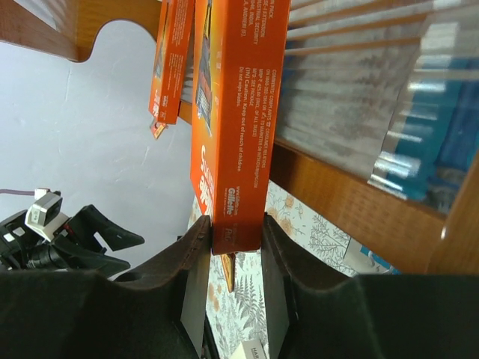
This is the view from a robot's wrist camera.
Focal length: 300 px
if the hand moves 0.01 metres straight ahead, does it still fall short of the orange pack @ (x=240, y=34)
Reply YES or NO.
YES

